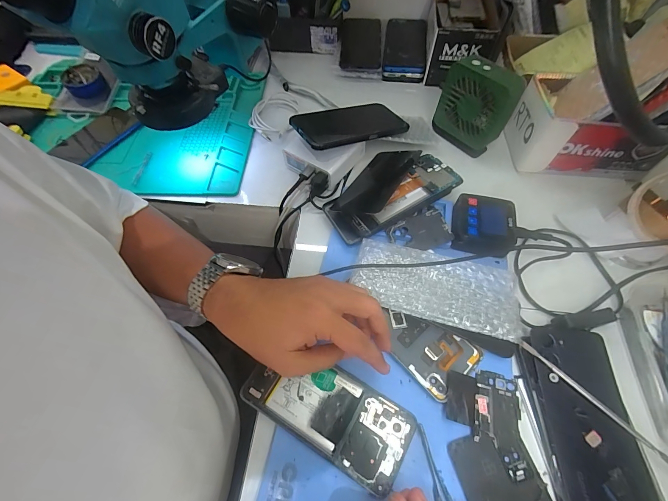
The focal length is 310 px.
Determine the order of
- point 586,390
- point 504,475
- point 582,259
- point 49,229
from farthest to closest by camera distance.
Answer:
point 582,259 > point 586,390 > point 504,475 > point 49,229

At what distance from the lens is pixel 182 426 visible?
0.291m

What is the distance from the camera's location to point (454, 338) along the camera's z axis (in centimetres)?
33.2

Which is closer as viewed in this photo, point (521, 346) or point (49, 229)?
point (49, 229)

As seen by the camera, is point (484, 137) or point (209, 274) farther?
point (484, 137)

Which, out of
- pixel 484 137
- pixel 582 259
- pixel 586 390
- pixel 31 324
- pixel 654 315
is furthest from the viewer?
pixel 484 137

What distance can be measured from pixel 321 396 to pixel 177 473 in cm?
14.5

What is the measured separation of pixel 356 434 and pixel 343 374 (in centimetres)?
5.3

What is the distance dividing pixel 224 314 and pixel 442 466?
23.7 cm

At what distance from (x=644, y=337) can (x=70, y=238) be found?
1.782ft

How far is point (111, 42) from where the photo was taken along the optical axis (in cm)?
27.8

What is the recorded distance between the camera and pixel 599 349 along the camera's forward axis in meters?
0.321

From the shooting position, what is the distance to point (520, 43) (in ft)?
1.588

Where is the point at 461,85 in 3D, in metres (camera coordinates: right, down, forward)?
(0.174, -0.224, 0.420)

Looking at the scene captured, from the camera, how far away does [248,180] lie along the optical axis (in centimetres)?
54.5

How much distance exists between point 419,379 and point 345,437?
0.092 m

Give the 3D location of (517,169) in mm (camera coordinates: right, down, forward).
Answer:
(272, -120, 458)

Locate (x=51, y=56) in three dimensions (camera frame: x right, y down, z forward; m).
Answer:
(-0.605, -0.415, 0.661)

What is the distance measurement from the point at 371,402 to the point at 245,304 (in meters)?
0.155

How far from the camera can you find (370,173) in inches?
18.18

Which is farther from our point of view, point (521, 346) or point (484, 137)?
point (484, 137)

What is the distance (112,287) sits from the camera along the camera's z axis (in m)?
0.260

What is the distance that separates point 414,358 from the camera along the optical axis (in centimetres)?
32.3
